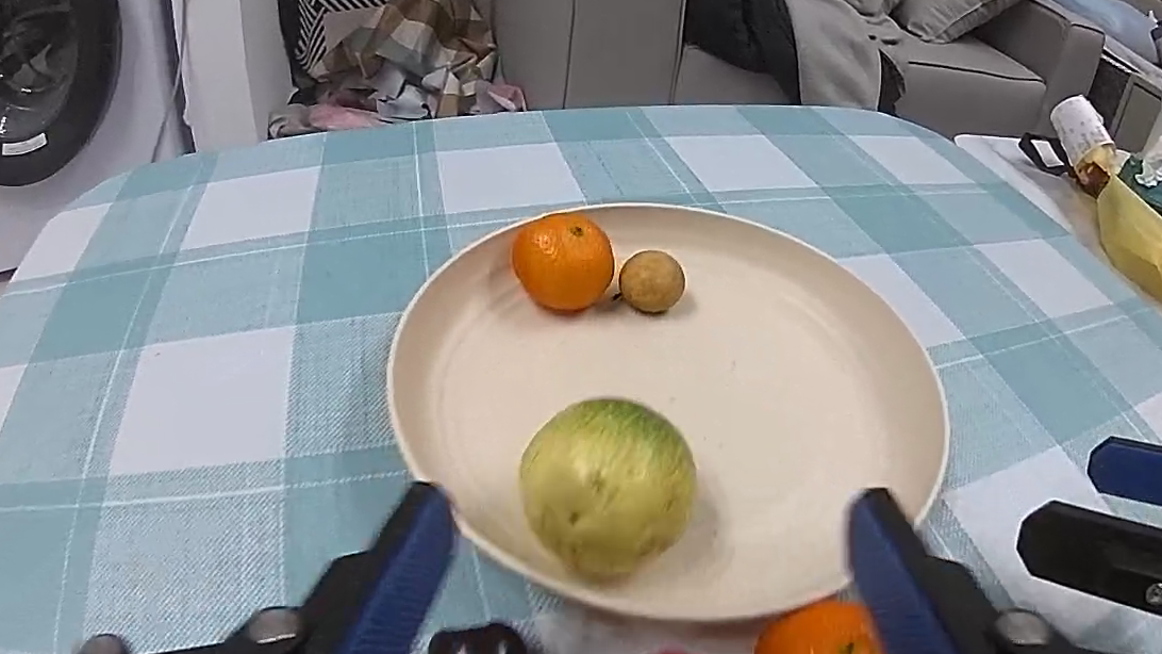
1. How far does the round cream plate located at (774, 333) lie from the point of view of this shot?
approx. 27.3cm
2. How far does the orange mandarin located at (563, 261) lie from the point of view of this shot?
approx. 24.8cm
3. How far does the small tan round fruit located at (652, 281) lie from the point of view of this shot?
approx. 26.4cm
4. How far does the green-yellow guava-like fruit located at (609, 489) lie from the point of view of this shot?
approx. 15.1cm
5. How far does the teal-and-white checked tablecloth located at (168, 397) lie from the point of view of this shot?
approx. 20.6cm
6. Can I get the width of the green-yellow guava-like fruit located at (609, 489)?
approx. 4.6cm
